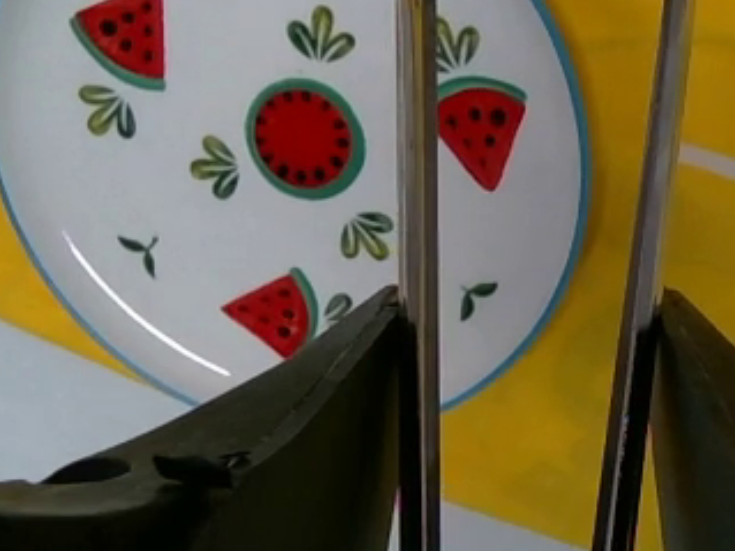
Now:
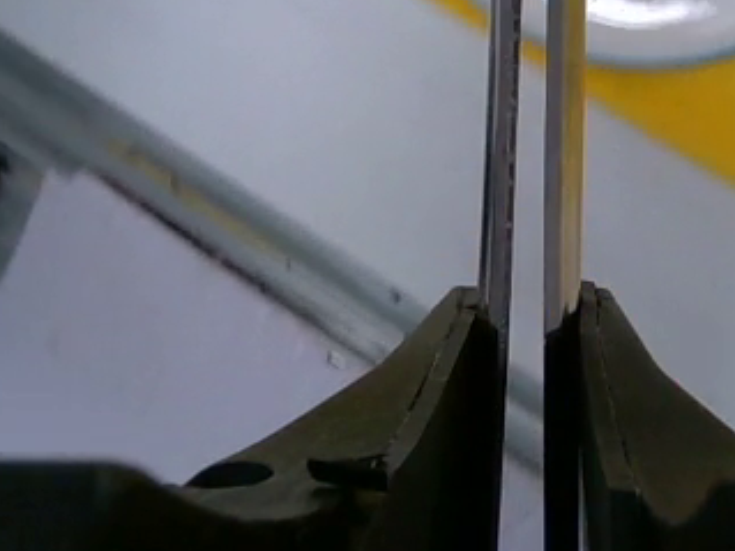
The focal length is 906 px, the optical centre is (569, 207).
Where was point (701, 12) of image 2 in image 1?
hidden
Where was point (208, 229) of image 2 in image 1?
out of view
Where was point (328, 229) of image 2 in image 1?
out of view
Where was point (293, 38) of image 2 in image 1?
[18, 422]
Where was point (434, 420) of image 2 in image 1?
on the gripper
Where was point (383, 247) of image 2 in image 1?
out of view
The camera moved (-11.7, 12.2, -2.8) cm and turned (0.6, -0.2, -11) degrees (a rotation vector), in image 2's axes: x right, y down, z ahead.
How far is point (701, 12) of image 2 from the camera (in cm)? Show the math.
Same point in image 1: hidden, so can't triangulate
Depth ~ 35.0 cm
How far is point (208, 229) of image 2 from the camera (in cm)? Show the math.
Same point in image 1: out of view, so can't triangulate
Depth ~ 43.7 cm
